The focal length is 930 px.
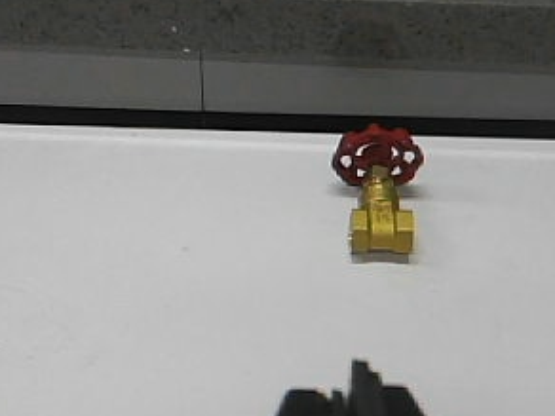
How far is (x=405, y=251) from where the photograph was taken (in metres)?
0.500

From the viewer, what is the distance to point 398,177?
0.541 m

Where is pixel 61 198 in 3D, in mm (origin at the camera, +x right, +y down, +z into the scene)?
(-124, -5, 548)

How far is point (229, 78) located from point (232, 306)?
16.9 centimetres

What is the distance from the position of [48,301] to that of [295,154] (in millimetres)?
181

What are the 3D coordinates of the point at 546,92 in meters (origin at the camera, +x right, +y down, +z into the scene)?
(0.170, -0.073, 0.582)

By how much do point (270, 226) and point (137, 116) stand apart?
13.5cm

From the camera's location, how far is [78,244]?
1.693ft

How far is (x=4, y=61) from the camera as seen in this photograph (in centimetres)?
58.4

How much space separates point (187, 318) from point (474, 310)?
0.483 feet

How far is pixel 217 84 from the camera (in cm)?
58.9

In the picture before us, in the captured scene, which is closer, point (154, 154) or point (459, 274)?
point (459, 274)

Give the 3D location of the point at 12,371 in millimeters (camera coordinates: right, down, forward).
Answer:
(-123, 77, 445)

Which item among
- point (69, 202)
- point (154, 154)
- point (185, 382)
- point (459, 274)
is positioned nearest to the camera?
point (185, 382)

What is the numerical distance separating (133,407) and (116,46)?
234 mm

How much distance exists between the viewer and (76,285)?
0.490m

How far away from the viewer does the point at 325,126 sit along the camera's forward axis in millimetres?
606

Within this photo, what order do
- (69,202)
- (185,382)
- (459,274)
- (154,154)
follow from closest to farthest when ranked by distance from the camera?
1. (185,382)
2. (459,274)
3. (69,202)
4. (154,154)

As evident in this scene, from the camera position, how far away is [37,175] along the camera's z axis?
56.4cm

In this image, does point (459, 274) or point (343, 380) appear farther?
point (459, 274)

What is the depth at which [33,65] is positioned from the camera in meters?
0.585

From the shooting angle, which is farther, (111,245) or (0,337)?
(111,245)

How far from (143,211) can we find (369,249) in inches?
5.23
